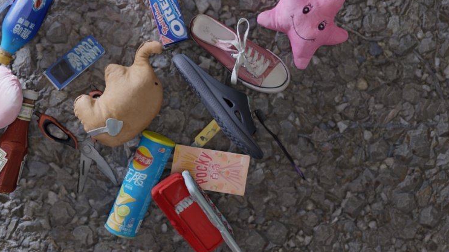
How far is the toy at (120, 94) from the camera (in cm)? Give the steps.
Edge pixels: (162, 47), (83, 129)
Physical size across the line of sight ≈ 22.6 cm
Size in pixels = √((162 - 83)² + (129 - 47)²) = 114 px
Focal length ≈ 550 px
Distance from the camera = focal length × physical size / size in pixels = 550 × 22.6 / 114 = 109.0 cm
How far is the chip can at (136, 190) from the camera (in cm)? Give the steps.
Edge pixels: (161, 134), (118, 236)
Physical size across the line of sight ≈ 22.4 cm
Size in pixels = √((161 - 118)² + (236 - 134)²) = 111 px
Distance from the camera = focal length × physical size / size in pixels = 550 × 22.4 / 111 = 111.0 cm
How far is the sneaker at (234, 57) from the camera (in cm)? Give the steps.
Edge pixels: (205, 14), (274, 93)
Physical size across the line of sight ≈ 21.2 cm
Size in pixels = √((274 - 205)² + (93 - 14)²) = 105 px
Distance from the camera = focal length × physical size / size in pixels = 550 × 21.2 / 105 = 111.0 cm
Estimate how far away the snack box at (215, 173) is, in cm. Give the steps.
Edge pixels: (171, 165), (247, 177)
Physical size across the line of sight ≈ 15.7 cm
Size in pixels = √((247 - 171)² + (177 - 165)²) = 77 px
Distance from the camera = focal length × physical size / size in pixels = 550 × 15.7 / 77 = 112.1 cm
